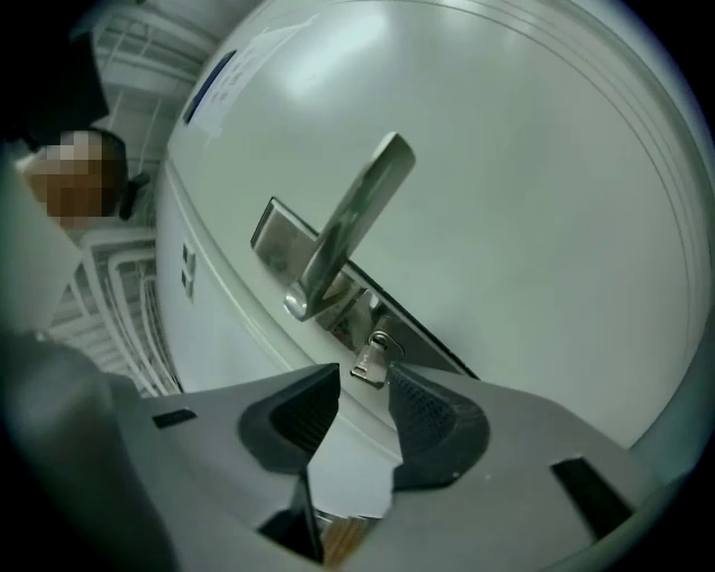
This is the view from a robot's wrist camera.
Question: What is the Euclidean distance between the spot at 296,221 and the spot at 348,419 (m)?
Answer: 0.317 metres.

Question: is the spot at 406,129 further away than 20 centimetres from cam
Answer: No.

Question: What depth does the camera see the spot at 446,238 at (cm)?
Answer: 12.9 centimetres.

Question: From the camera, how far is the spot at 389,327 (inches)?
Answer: 5.8 inches.

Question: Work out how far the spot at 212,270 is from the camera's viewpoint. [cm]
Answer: 29.3 centimetres.

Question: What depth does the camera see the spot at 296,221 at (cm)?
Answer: 16.4 centimetres.

